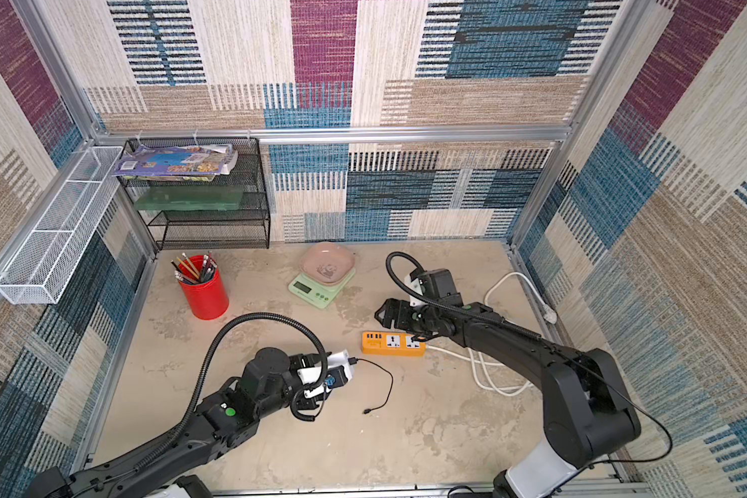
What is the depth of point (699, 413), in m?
0.673
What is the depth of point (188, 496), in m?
0.645
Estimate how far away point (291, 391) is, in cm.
66.1
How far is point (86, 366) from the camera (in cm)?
92.0
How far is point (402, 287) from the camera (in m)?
0.712
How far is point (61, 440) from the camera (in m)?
0.829
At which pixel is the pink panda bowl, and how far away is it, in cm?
(327, 263), 112.4 cm
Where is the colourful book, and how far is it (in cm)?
(186, 163), 83.1 cm
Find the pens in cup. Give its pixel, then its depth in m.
(192, 269), 0.997 m
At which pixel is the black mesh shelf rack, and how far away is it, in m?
(212, 191), 1.073 m
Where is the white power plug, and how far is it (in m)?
(550, 316), 1.072 m
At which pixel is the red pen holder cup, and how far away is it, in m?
(199, 279), 1.002 m
